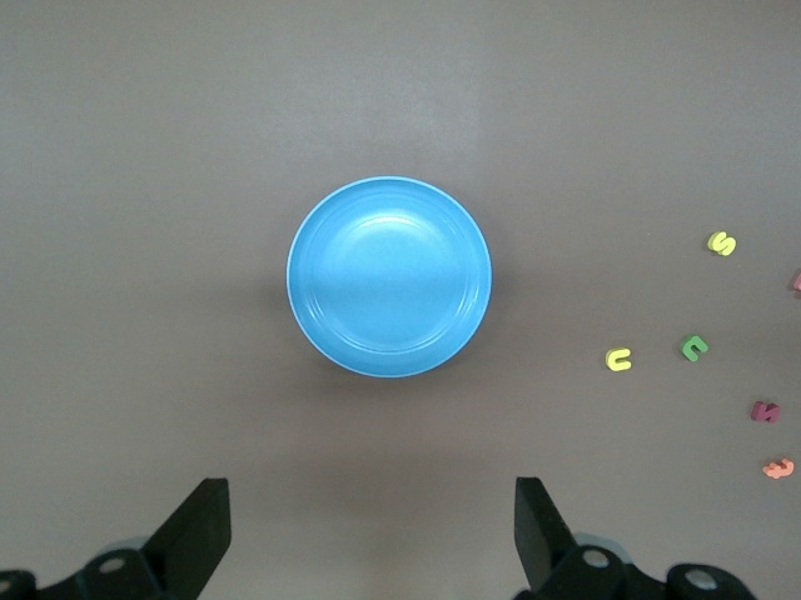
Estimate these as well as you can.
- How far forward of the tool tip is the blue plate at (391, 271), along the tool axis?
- 0.324 metres
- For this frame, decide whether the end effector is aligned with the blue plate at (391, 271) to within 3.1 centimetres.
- No
